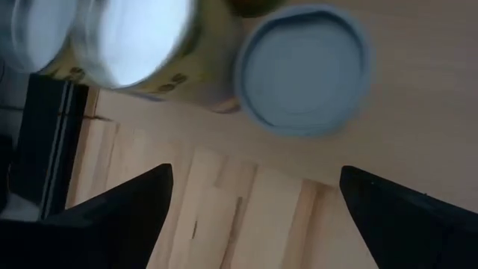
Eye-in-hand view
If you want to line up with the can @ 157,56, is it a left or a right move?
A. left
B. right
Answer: A
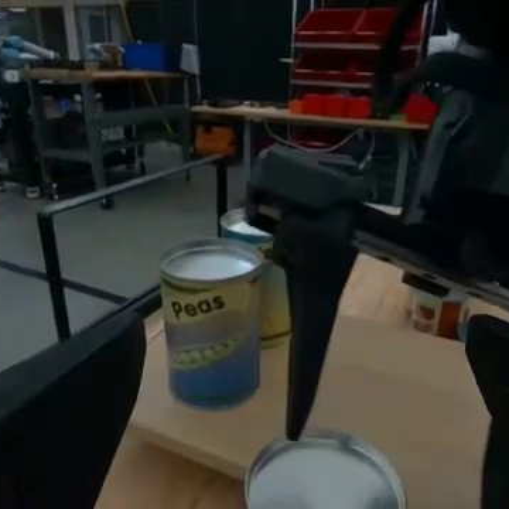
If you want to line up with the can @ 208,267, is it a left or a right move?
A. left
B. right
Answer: A
